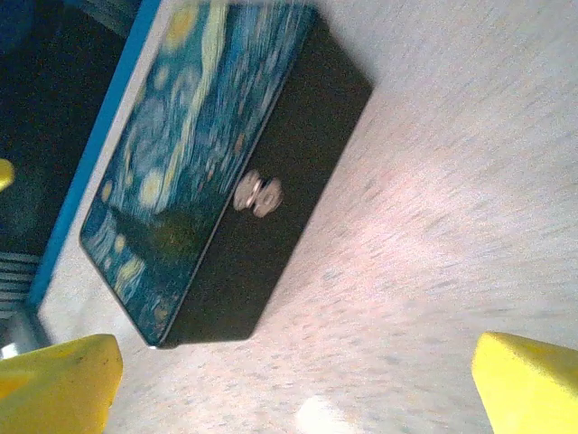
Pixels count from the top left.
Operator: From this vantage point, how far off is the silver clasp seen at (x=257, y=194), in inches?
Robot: 9.0 in.
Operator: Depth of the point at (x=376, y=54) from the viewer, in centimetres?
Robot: 27.6 cm.
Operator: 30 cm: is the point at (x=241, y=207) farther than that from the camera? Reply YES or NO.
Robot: NO.
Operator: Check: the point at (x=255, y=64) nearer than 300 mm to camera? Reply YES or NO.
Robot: YES.
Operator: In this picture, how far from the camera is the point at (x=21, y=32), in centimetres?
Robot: 51.3 cm.
